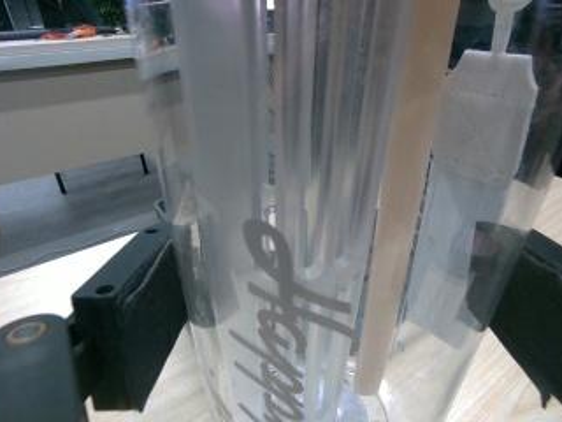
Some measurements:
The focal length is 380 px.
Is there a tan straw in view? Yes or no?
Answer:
yes
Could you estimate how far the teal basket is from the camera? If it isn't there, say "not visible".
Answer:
not visible
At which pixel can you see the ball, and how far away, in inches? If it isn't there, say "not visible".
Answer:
not visible
